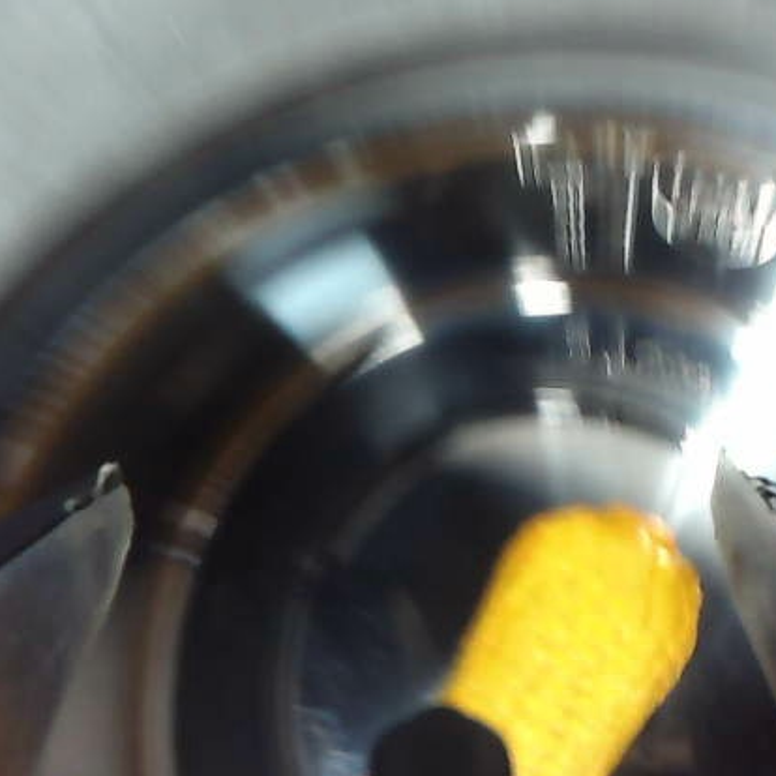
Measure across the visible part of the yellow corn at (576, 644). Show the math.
Actual span ≈ 4.0 cm
Endpoints: (482, 601), (673, 689)
Apparent span = √((673 − 482)² + (689 − 601)²) = 210 px
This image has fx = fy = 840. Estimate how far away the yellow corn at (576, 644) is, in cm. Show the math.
Distance from the camera = focal length × actual span / apparent span = 840 × 4.0 / 210 = 16.0 cm
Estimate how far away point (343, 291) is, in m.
0.21
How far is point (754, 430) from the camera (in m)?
0.21
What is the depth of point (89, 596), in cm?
11.5
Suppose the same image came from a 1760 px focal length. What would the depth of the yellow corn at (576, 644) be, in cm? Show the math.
Distance from the camera = focal length × actual span / apparent span = 1760 × 4.0 / 210 = 33.5 cm
